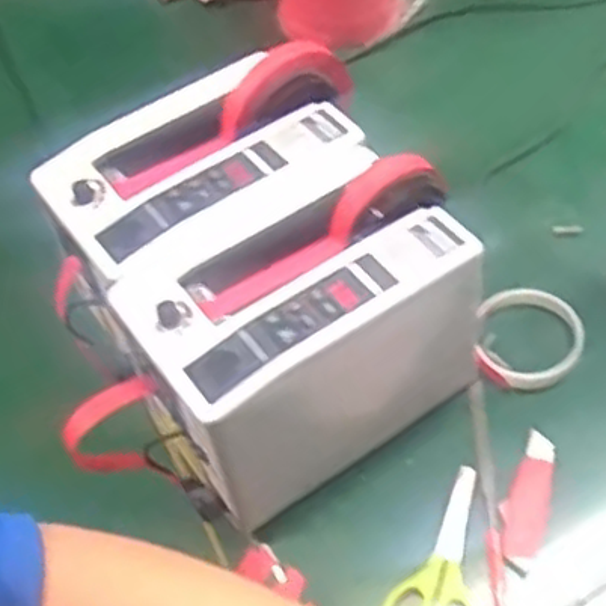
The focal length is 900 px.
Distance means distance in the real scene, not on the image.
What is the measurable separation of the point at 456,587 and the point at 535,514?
7.5 centimetres

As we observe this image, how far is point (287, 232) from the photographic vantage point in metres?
0.604

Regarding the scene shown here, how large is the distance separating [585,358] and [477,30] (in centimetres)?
41.9

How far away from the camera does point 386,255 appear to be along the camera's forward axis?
22.50 inches

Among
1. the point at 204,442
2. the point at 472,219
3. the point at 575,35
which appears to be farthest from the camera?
the point at 575,35

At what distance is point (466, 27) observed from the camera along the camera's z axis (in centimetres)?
94.6

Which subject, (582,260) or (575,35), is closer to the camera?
(582,260)

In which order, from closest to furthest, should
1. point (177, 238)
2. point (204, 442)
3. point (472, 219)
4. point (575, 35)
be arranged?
point (204, 442) < point (177, 238) < point (472, 219) < point (575, 35)

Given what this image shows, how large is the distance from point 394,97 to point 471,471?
40.7 centimetres

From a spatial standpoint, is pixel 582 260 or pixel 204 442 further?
pixel 582 260

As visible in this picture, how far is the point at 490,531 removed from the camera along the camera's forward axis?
59.4 centimetres

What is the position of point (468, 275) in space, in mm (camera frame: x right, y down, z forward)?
(106, -18, 573)

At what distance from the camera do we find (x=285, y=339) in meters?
0.535

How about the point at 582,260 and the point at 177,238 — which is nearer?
the point at 177,238

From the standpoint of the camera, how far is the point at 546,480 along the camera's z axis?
60.4cm

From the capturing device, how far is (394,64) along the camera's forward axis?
91.0 cm

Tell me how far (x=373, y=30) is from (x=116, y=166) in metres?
0.380

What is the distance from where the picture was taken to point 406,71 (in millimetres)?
902

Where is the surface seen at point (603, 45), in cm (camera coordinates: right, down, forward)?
(30.1, -25.7, 88.6)

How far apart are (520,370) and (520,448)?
0.070 meters

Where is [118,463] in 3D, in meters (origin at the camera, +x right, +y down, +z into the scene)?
(-0.124, 0.108, 0.619)

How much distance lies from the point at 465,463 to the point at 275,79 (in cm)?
30.7

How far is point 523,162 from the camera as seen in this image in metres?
0.796
